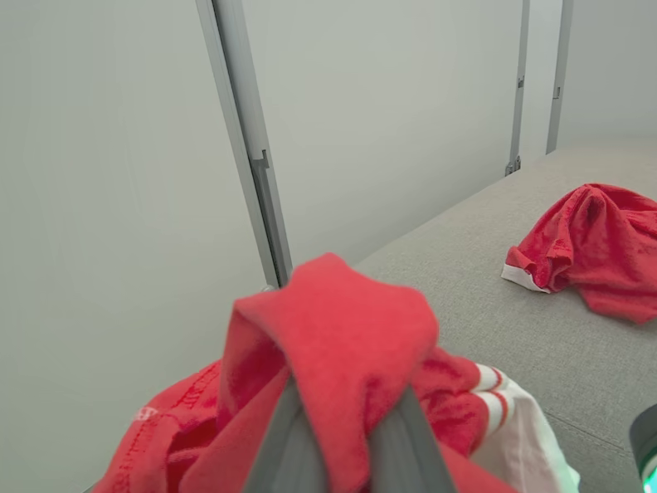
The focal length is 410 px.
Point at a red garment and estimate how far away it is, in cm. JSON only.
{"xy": [607, 243], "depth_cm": 42.9}
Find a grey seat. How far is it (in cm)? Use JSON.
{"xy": [600, 366], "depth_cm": 38.6}
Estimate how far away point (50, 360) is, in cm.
56.8
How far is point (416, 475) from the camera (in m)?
0.061
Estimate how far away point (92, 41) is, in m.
0.502
